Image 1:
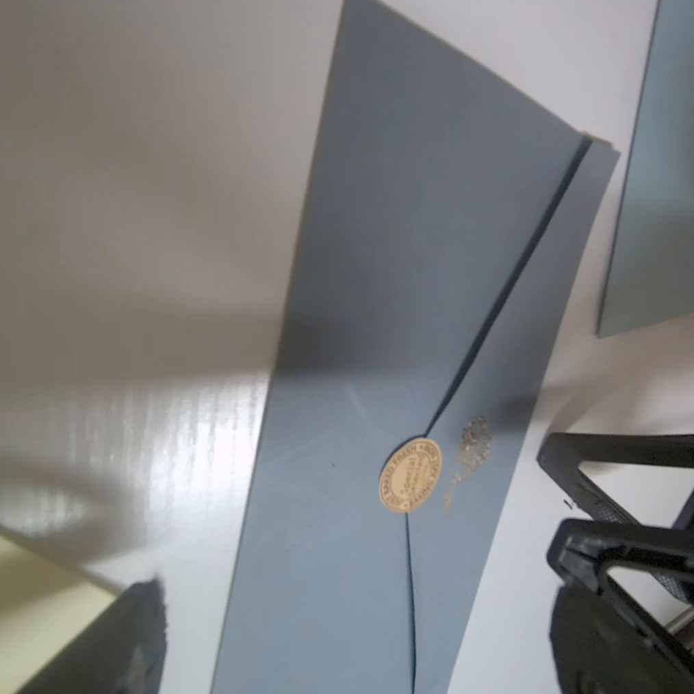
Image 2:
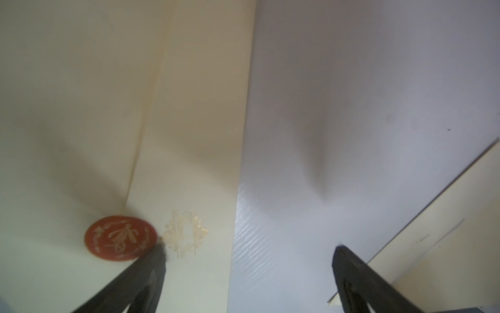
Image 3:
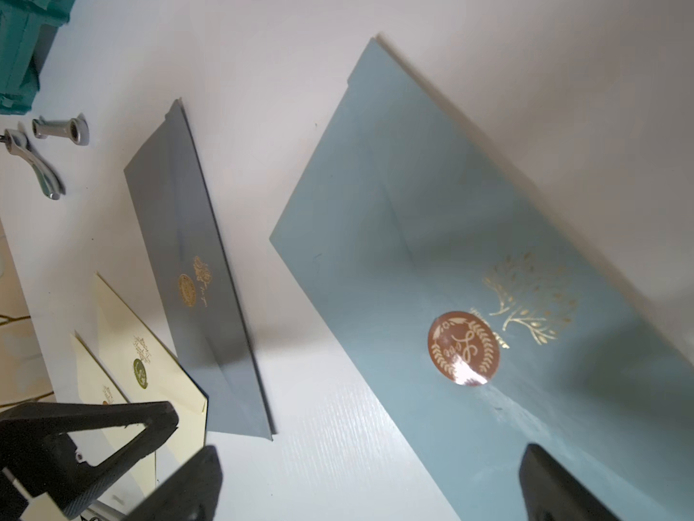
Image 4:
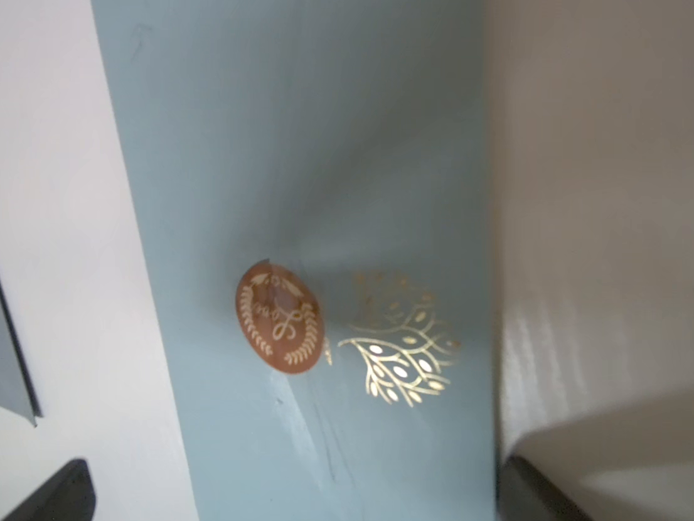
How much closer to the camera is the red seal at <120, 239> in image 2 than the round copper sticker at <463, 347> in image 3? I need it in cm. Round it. 5cm.
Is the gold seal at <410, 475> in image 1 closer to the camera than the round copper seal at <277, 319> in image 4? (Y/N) N.
